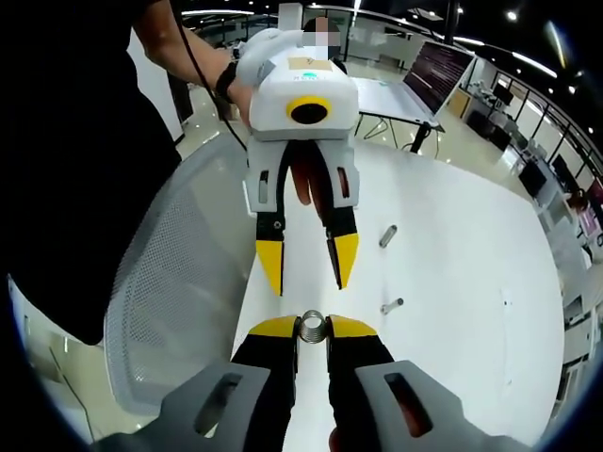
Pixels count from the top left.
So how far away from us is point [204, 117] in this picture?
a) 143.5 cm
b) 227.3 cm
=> b
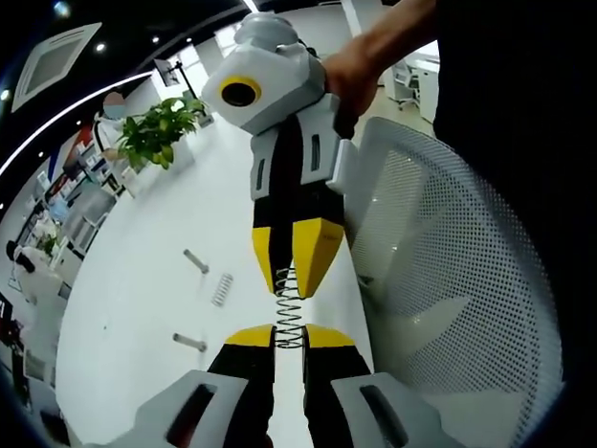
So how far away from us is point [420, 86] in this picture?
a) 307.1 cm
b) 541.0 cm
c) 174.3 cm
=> c
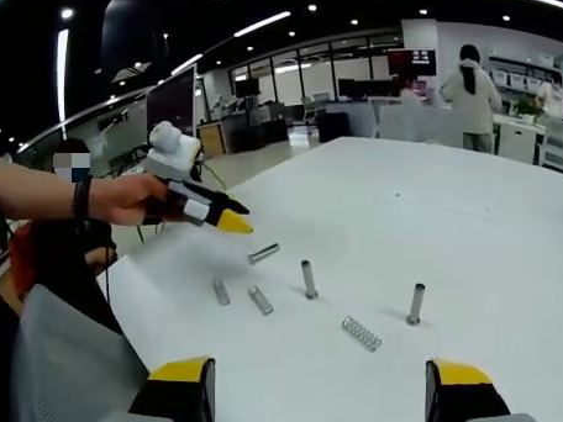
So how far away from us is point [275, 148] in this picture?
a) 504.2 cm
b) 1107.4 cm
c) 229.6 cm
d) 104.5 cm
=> a
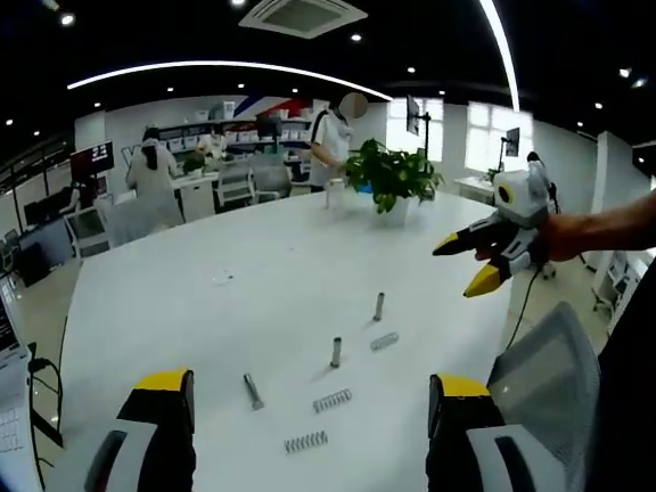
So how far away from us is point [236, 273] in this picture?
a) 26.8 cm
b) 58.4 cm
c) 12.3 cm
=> b
